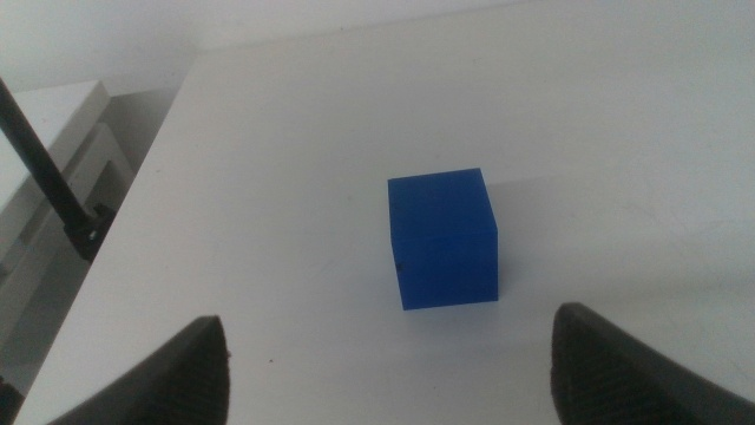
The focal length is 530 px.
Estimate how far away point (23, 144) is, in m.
0.41
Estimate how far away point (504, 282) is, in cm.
27.4
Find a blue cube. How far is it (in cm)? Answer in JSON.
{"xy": [444, 230], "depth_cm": 23.4}
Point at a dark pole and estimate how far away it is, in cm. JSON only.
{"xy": [85, 228], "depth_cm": 44.4}
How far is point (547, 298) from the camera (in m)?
0.26
